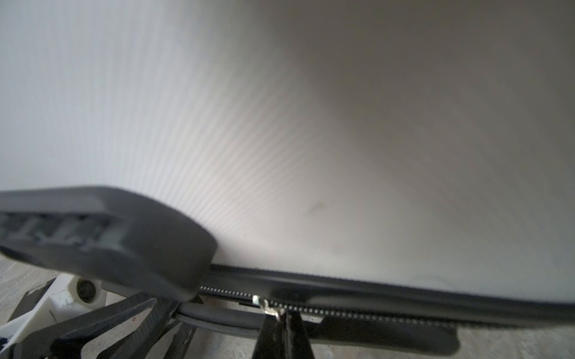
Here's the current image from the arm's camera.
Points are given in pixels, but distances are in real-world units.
Please determine how far apart pixel [290, 325] and pixel [169, 179] are. Tell me briefly.
Answer:
Just about 63 millimetres.
From where this photo was taken, how far away is pixel [57, 197]? Tell me briefly.
Answer:
Maybe 53 millimetres.
Range to pixel [169, 179]? Answer in a sentence.
Answer:
I'd estimate 48 millimetres.
Could you figure out which of pixel [52, 337] and pixel [86, 122] is farther away? Answer in a sentence.
Answer:
That would be pixel [52, 337].
So how far is pixel [52, 337] from pixel [211, 344]? Answer in a sentence.
Answer:
The distance is about 105 millimetres.
Let me check the distance from pixel [57, 197] to pixel [86, 122]. Tell me briefly.
Answer:
approx 26 millimetres
